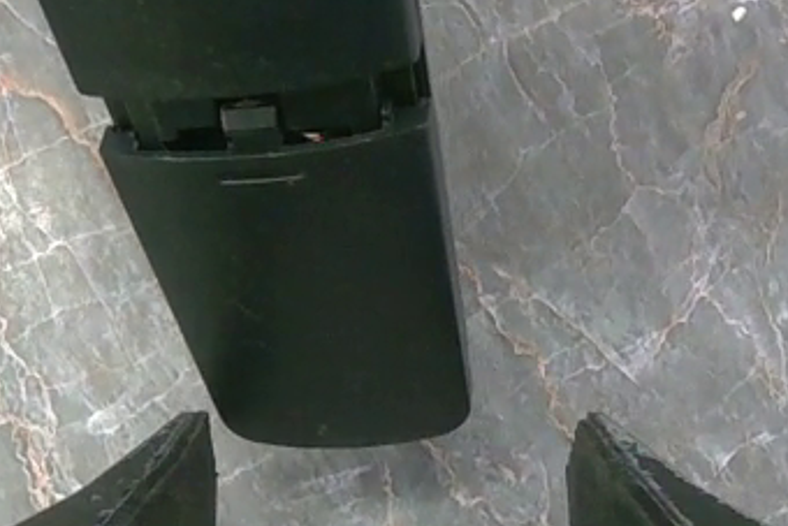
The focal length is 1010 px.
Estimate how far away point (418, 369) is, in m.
0.137
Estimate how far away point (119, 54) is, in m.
0.101
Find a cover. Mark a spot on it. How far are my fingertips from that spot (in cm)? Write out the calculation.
Where the fingertips would meet: pixel (392, 431), depth ~ 15.0 cm
Cover: pixel (318, 283), depth ~ 12.5 cm
Forward = object depth - fingertip depth = 12.5 - 15.0 = -2.5 cm
Right of the fingertips ~ -0.9 cm
Down from the fingertips ~ -2.1 cm
Total distance = sqrt(forward**2 + right**2 + down**2) = sqrt((-2.5)**2 + (-0.9)**2 + (-2.1)**2) = 3.4 cm
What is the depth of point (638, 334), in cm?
20.2
